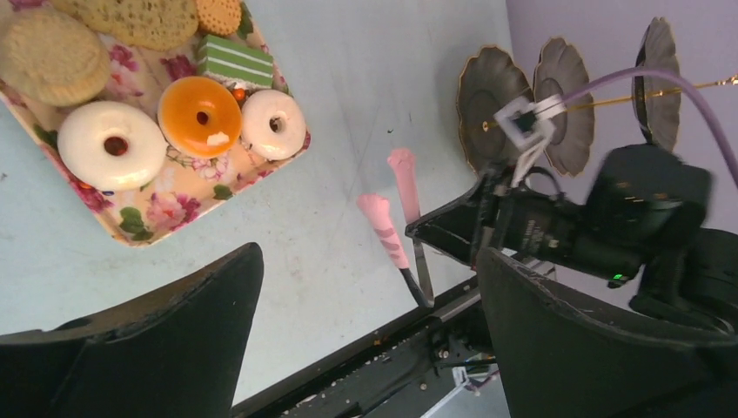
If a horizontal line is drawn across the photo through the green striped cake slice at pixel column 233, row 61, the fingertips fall below it.
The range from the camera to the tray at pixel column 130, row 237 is 12.2 inches.
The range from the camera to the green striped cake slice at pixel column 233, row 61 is 13.6 inches.
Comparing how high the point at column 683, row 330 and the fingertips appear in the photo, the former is lower.
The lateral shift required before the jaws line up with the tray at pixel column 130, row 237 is 7.8 inches left.
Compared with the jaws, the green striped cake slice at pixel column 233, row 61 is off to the left.
